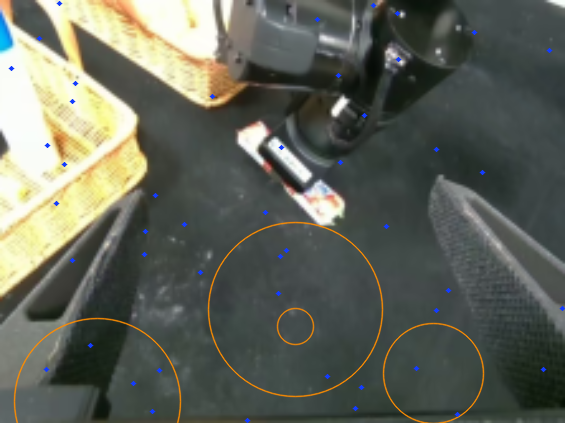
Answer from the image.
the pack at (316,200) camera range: 0.36 m.
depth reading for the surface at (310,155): 0.29 m.
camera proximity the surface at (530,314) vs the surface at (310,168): The surface at (530,314).
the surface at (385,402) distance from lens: 0.29 m.
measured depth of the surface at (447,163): 0.42 m.
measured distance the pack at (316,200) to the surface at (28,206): 0.24 m.
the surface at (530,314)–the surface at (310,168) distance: 0.22 m.
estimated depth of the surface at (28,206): 0.27 m.
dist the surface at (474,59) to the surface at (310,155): 0.37 m.
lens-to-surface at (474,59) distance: 0.53 m.
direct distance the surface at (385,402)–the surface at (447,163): 0.26 m.
